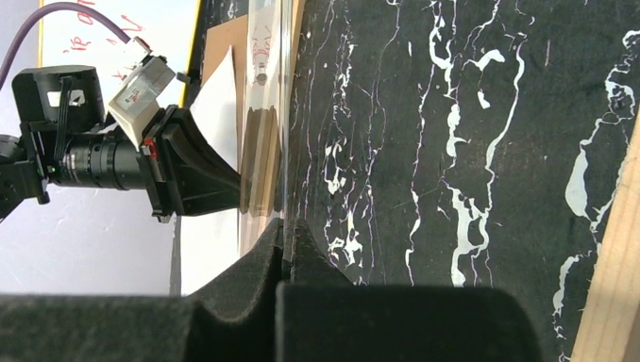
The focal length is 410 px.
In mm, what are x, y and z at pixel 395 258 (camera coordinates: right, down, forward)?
(47, 49, 259)

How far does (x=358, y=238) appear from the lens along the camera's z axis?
292mm

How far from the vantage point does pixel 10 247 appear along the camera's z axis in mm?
736

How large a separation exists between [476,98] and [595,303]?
0.116m

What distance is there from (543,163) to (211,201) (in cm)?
30.9

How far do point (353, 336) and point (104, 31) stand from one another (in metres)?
0.803

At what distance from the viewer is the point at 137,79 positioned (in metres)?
0.326

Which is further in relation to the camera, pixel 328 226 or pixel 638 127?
pixel 328 226

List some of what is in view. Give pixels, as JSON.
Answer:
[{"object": "clear pane", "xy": [271, 62]}]

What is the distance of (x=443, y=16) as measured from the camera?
0.236 m

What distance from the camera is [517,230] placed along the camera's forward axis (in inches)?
7.47

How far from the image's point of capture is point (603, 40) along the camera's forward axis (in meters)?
0.163

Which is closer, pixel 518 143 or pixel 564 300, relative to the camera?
pixel 564 300

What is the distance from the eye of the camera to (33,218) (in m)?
0.749

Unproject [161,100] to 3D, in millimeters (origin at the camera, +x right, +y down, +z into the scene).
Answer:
(-283, -144, 719)

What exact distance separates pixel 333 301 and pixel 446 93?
217 mm

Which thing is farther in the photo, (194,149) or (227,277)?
(194,149)

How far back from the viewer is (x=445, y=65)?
0.764 ft
